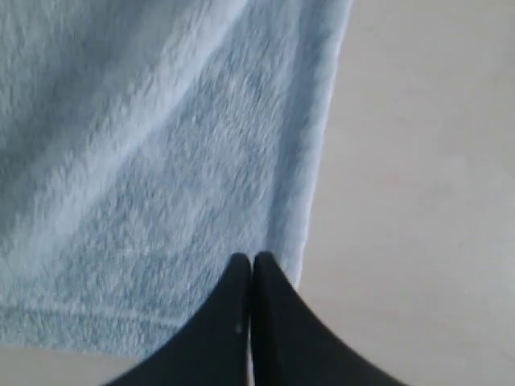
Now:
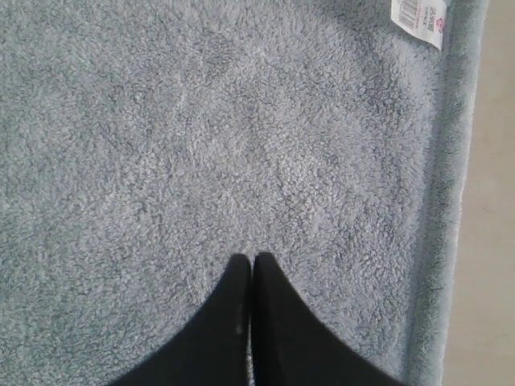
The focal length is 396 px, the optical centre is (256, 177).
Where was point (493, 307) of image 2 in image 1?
[433, 288]
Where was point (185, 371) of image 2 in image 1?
on the gripper
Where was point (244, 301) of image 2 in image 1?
on the gripper
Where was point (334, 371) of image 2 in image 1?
on the gripper
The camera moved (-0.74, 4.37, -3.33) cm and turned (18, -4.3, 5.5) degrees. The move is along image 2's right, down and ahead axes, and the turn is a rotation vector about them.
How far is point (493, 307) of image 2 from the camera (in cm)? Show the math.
Same point in image 1: (433, 288)
Lens distortion: small
Without the rotation = (433, 288) rotated by (-18, 4.3, -5.5) degrees = (519, 425)
Shift in y = 425 − 307 = 118 px
Pixels from centre = 425 − 177 = 248 px
Depth = (focal length × move down − pixels from centre × move ahead) ÷ shift = (396 × 4.37 − 248 × (-3.33)) ÷ 118 = (1730.52 − (-825.84)) ÷ 118 = 2556.36 ÷ 118 = 21.7 cm
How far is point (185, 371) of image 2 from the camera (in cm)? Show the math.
Same point in image 1: it moves with the camera, so can't triangulate
Depth ≈ 6.2 cm
